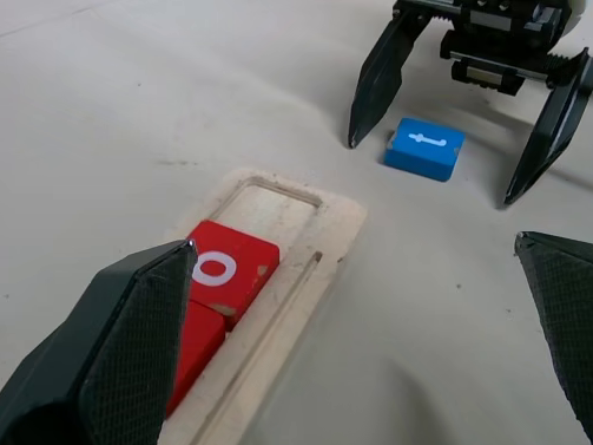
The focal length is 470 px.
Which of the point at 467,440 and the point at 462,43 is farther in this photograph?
the point at 462,43

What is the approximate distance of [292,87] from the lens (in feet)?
0.89

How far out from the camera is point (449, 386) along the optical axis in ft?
0.45

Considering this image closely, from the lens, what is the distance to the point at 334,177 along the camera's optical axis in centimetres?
20.9

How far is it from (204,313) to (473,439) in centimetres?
8.5

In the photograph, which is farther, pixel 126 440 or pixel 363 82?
pixel 363 82

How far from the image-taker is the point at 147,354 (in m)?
0.07

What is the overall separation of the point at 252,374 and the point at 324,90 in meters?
0.18

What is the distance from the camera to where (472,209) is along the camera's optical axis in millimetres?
197

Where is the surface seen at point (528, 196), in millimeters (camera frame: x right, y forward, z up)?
(105, 204, 12)

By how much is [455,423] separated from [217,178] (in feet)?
0.44

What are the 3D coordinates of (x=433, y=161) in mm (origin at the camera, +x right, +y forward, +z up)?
(61, 205, 28)

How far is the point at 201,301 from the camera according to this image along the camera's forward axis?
14.4 cm

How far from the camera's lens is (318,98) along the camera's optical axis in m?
0.26

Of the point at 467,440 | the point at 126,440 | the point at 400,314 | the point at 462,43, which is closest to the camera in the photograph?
the point at 126,440

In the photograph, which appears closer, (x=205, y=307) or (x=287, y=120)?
(x=205, y=307)

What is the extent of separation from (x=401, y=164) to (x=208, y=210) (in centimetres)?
9.1

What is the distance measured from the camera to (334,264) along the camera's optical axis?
16.7 centimetres

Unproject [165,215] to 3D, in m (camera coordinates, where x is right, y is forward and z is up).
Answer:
(-0.052, 0.186, 0.003)

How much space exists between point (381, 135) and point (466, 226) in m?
0.07

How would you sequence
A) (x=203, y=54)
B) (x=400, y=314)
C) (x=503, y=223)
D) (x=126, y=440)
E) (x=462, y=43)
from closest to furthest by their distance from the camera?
(x=126, y=440) < (x=400, y=314) < (x=503, y=223) < (x=462, y=43) < (x=203, y=54)

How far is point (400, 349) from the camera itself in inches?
5.68
